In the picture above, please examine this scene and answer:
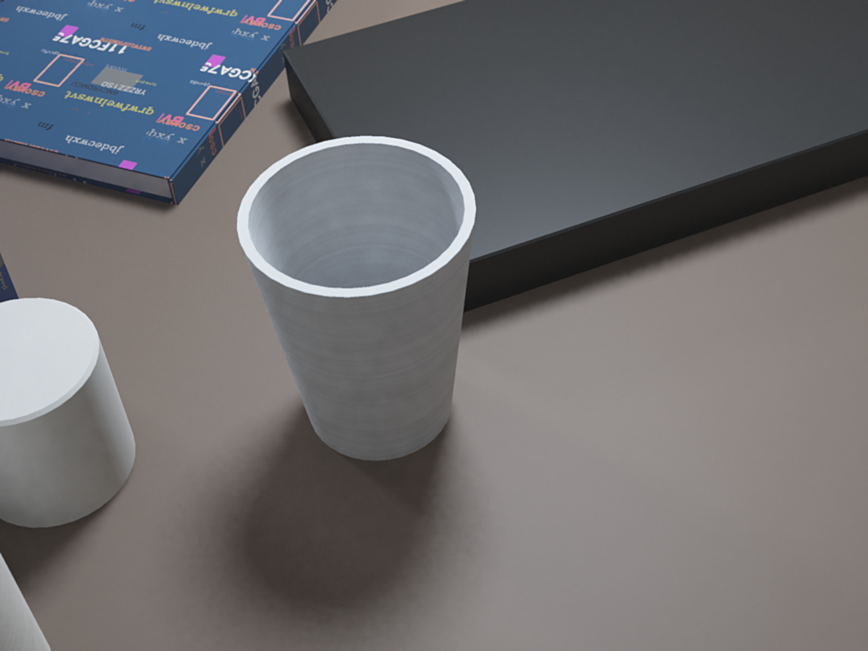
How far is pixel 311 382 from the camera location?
38.3cm

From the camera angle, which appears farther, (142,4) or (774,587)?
(142,4)

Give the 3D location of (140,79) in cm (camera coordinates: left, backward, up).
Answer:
(12.0, -53.1, 10.1)

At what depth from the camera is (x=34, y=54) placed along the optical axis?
547 millimetres

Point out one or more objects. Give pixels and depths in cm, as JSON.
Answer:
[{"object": "cup", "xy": [362, 238], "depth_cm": 40.6}]

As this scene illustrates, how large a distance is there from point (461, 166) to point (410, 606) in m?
0.168

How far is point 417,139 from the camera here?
0.479 m

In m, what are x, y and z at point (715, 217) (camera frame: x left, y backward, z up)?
(-0.102, -0.468, 0.039)

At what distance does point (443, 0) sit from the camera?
58.4 cm

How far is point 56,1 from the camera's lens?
0.575 meters

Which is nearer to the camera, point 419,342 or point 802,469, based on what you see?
point 419,342

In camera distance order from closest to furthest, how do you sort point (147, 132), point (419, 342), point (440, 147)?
point (419, 342) → point (440, 147) → point (147, 132)

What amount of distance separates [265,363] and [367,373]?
79 mm

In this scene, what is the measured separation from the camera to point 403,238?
0.403 metres

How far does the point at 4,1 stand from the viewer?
57.7 centimetres

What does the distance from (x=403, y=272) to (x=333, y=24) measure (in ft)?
0.666

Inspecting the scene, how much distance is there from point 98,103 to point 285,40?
83 millimetres

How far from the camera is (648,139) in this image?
0.472 m
